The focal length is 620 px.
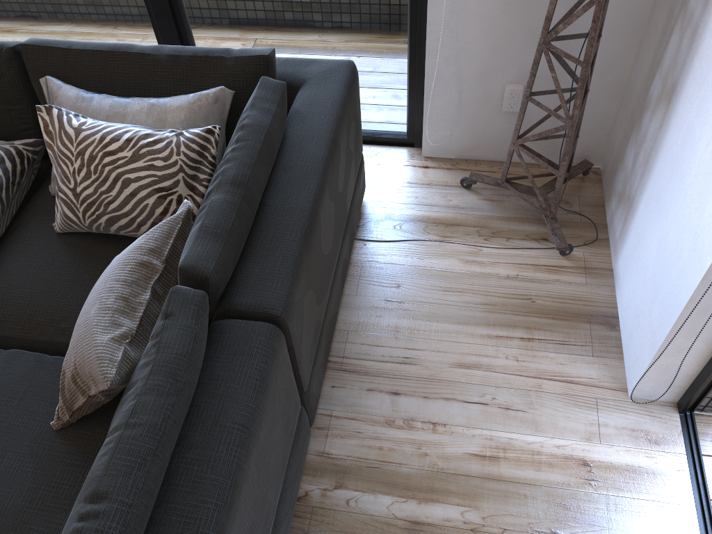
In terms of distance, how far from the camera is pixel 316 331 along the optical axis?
5.35 ft

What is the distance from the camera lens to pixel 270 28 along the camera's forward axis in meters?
2.23

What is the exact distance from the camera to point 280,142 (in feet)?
5.41

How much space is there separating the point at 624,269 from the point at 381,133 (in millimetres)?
1102

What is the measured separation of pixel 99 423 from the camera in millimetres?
1405

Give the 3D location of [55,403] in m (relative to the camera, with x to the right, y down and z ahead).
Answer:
(-0.70, 0.30, 1.44)

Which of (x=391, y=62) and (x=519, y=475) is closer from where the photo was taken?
(x=519, y=475)

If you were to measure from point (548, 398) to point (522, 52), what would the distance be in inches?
44.8

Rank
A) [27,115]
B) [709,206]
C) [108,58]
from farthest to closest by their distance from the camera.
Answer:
[27,115] → [108,58] → [709,206]

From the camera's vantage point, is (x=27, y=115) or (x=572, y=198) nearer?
(x=27, y=115)

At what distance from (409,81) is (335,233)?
832mm

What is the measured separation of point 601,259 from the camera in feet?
6.87

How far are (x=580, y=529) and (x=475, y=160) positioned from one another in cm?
141

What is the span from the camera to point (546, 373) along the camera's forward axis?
1.84m

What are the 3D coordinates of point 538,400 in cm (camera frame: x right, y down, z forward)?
(53, 36, 178)

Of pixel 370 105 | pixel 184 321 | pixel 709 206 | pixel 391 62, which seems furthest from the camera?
pixel 370 105

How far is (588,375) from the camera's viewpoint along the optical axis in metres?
1.82

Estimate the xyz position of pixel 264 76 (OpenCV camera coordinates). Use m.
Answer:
(-0.25, -0.54, 1.66)

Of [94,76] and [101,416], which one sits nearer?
[101,416]

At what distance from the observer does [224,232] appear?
1.33m

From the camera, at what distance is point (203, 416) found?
1.17 meters

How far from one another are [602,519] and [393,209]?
48.5 inches

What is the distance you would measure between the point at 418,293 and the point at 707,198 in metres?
0.92
